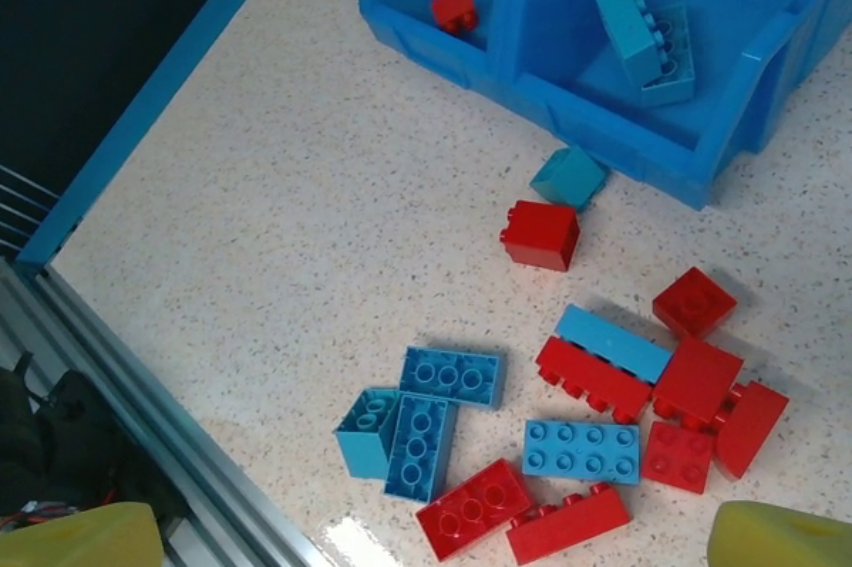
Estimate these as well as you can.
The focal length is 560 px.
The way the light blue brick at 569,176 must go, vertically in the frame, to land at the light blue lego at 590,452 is down.
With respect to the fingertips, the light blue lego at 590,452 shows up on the right side of the frame.
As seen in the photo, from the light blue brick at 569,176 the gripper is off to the left.
